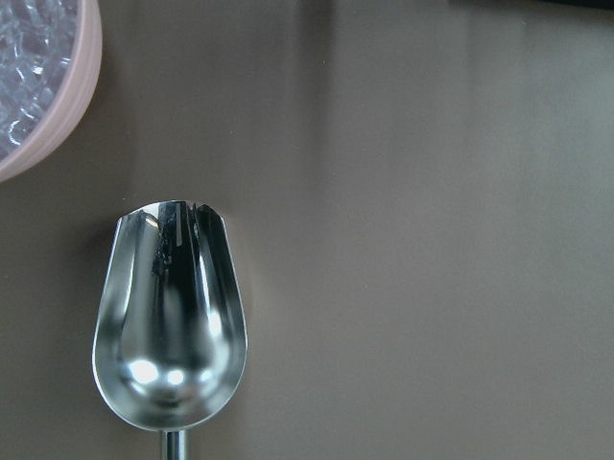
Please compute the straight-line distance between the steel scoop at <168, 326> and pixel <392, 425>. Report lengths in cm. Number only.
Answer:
18.1
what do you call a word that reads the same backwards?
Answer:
A palindrome
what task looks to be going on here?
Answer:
Probably scooping the clear pieces
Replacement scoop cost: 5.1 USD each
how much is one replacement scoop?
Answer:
5.1 USD
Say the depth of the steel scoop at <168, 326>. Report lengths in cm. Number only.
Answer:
29.7
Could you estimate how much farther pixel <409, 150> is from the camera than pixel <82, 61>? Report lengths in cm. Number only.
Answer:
9.9
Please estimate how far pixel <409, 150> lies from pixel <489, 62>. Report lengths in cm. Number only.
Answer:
8.8
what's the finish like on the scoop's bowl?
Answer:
It's smooth and mirror-like, with bright light reflections.
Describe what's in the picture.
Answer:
A shiny metal scoop lies on a plain grey-brown surface, with part of a pale pink container of clear pieces at the top left.
